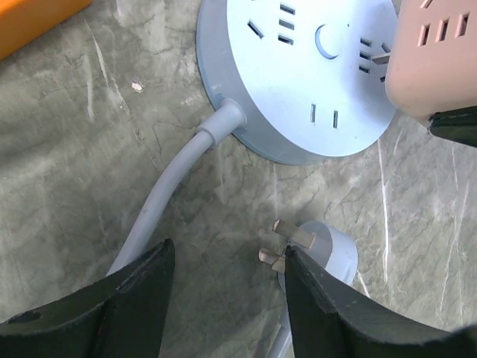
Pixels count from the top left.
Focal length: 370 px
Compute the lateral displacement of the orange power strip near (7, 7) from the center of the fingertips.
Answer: 6 cm to the left
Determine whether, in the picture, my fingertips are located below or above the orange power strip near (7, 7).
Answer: below
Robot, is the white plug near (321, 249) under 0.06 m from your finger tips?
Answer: yep
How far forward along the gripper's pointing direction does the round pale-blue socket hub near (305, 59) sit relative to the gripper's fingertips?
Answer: 6 cm
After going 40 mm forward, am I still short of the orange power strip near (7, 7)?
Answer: nope
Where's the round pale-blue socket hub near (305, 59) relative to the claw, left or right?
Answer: right
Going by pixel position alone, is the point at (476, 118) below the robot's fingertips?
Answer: nope
